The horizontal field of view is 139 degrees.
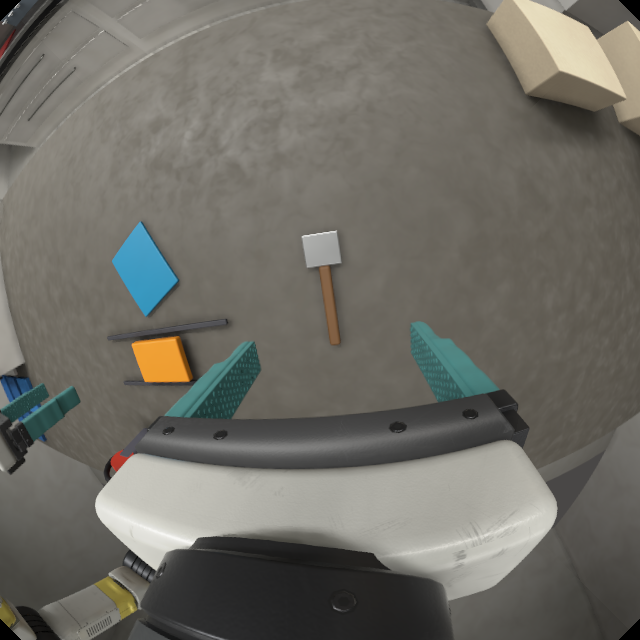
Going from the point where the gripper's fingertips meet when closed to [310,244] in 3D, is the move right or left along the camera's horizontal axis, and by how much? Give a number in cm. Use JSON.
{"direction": "left", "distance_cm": 2.3}

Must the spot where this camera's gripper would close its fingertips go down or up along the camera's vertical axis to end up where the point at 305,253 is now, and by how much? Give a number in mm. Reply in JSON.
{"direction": "up", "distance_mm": 121}

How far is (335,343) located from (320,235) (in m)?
0.17

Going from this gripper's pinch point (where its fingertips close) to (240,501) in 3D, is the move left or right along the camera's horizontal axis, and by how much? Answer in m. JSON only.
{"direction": "left", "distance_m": 0.026}

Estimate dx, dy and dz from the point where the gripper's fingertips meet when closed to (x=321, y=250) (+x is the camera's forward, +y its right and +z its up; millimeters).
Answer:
(203, -7, 124)

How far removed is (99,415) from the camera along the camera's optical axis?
0.58 m

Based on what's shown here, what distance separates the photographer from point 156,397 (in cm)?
51.6

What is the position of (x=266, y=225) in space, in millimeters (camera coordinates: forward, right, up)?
(390, -84, 148)

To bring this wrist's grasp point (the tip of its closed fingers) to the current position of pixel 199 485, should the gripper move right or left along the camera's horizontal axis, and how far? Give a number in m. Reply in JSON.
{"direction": "left", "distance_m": 0.037}

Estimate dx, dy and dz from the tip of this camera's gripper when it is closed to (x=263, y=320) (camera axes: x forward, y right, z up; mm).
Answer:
(252, -104, 19)

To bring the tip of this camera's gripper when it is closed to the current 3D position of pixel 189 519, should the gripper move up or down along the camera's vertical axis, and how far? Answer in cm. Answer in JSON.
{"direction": "down", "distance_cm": 2.1}

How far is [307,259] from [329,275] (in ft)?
0.14

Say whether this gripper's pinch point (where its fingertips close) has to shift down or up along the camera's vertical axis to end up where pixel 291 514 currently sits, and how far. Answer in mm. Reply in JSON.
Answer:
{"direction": "down", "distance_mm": 18}

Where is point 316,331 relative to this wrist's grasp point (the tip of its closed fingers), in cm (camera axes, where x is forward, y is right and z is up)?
(24.9, -1.5, 0.1)

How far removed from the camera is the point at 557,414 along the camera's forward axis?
445mm

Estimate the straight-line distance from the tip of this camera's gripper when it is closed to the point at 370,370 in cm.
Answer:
28.1

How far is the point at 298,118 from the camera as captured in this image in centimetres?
33.4

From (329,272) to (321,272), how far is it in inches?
0.48

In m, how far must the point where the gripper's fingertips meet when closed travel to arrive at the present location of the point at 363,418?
0.12

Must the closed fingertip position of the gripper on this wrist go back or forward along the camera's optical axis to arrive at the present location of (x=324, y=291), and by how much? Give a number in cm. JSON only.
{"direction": "forward", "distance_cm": 21.7}
